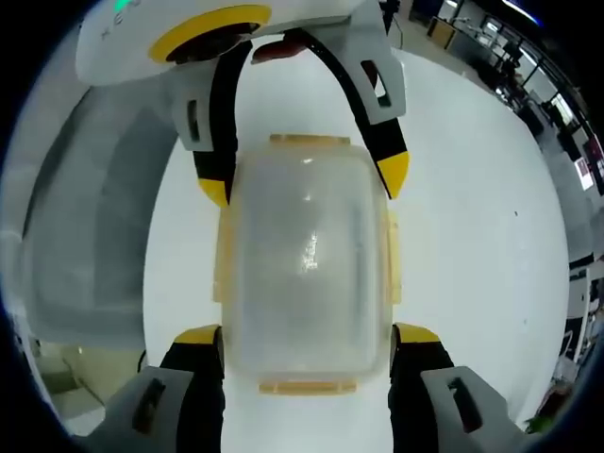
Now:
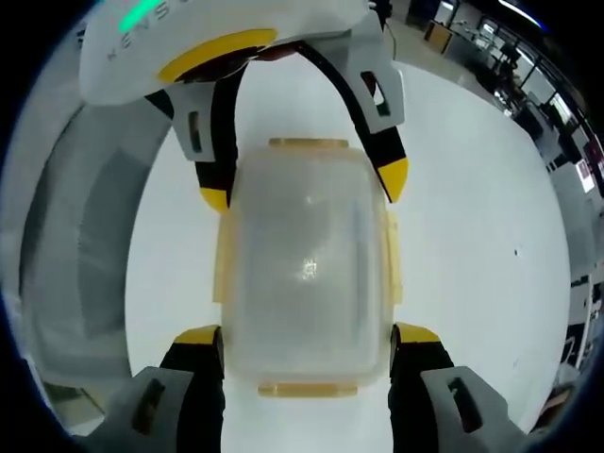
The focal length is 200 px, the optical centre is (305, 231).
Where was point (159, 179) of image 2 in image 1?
hidden
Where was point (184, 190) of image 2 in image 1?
hidden
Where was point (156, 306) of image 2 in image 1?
[187, 242]
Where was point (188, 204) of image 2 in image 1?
hidden
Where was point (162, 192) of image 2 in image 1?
hidden
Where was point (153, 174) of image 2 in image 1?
hidden
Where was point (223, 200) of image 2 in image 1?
moved
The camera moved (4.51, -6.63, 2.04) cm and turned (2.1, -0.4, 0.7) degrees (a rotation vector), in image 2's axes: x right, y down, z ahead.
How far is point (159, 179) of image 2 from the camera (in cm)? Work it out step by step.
Match in image 1: hidden, so can't triangulate
Depth ~ 21.9 cm
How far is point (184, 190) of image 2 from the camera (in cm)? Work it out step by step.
Match in image 1: hidden, so can't triangulate
Depth ~ 21.3 cm
